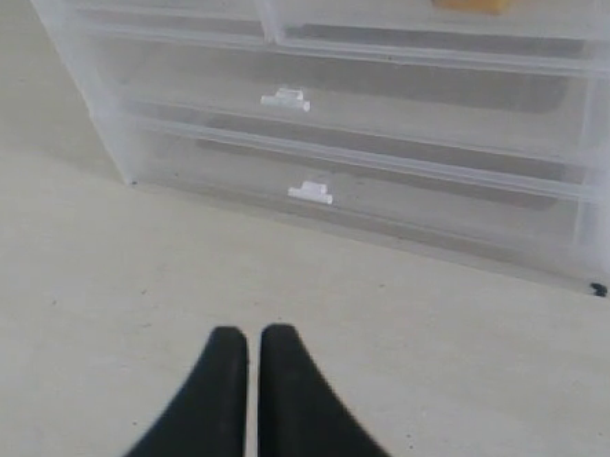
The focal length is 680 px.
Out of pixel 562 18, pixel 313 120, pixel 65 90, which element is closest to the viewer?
pixel 562 18

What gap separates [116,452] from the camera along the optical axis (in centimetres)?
37.3

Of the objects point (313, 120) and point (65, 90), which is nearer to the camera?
point (313, 120)

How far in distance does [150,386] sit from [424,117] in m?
0.218

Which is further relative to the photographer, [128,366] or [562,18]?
[128,366]

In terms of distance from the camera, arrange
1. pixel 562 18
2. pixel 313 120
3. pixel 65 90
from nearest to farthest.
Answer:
pixel 562 18, pixel 313 120, pixel 65 90

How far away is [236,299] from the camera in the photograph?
42.9cm

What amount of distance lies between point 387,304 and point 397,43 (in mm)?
153

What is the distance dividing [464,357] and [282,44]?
0.192 m

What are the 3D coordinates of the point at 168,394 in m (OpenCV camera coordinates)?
(-0.078, 0.095, 0.390)

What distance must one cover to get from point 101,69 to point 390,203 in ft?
0.690

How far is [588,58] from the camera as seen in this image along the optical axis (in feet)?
0.958

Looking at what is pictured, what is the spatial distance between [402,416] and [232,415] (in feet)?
0.932

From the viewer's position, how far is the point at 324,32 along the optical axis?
346mm

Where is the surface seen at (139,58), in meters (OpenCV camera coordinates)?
(-0.106, -0.109, 0.425)

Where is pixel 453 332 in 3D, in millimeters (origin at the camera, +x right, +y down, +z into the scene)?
(81, 56, 382)

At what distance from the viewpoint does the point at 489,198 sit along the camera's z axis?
39.1cm

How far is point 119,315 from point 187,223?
0.085m

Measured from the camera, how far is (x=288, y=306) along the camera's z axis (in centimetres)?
41.8

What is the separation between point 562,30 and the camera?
290 mm

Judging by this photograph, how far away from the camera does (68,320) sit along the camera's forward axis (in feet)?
1.462

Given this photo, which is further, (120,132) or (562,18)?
(120,132)

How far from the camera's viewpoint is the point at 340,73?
1.193 ft
